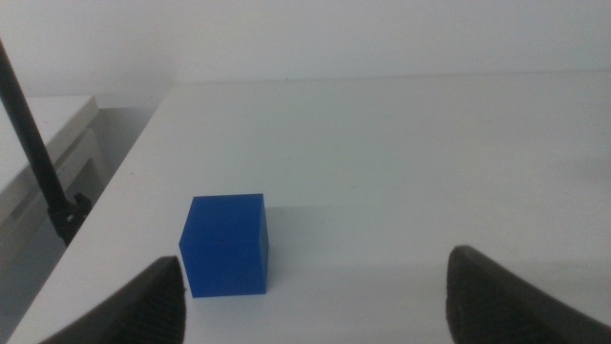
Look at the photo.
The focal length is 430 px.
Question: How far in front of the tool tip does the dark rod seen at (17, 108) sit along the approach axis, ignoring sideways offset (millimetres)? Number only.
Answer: 278

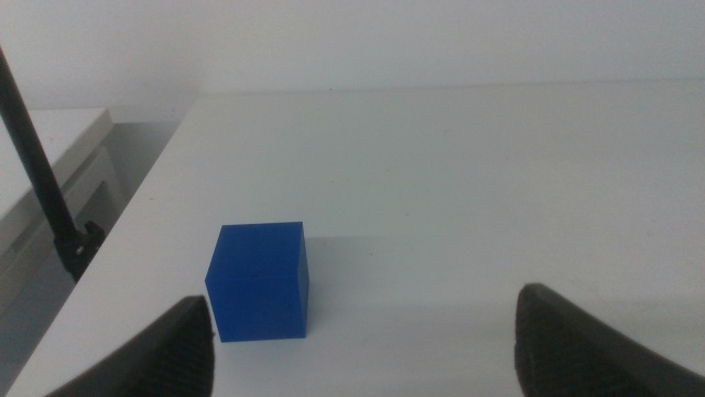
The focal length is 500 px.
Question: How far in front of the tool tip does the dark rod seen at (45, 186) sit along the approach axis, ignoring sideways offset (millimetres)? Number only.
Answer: 289

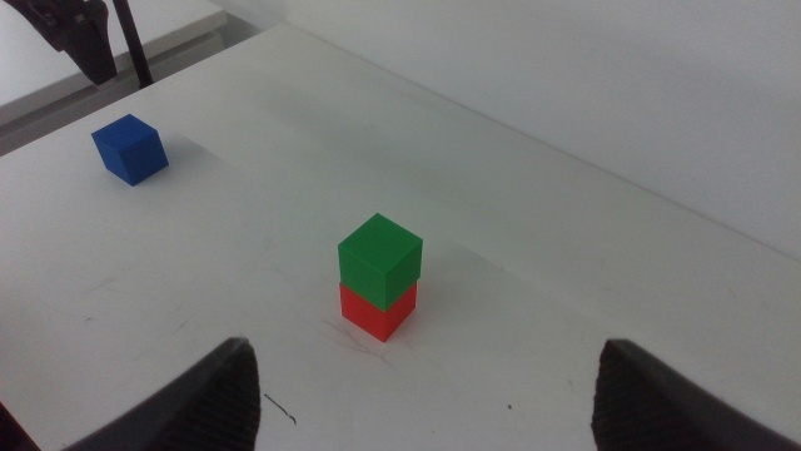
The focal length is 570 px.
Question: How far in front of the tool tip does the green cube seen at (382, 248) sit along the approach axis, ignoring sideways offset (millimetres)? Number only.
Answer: 318

